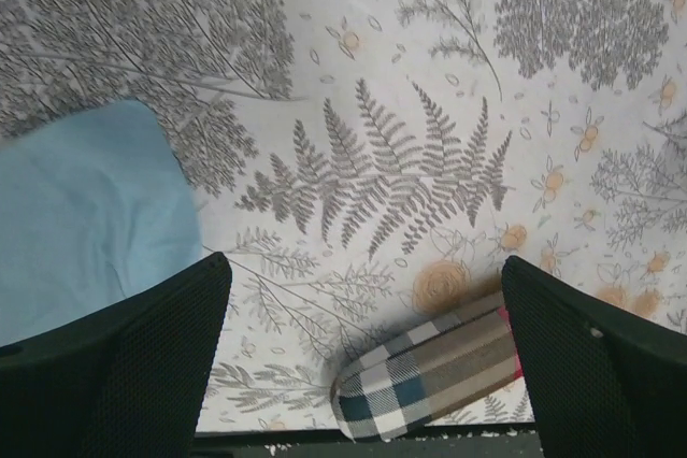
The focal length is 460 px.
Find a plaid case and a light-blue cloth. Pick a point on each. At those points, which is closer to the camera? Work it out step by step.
Plaid case: pixel (446, 363), depth ≈ 26.9 cm
Light-blue cloth: pixel (57, 227), depth ≈ 21.0 cm
Compare the depths: 21.0 < 26.9
Closer: light-blue cloth
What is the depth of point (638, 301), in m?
0.360
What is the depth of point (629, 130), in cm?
29.5
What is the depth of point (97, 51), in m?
0.192
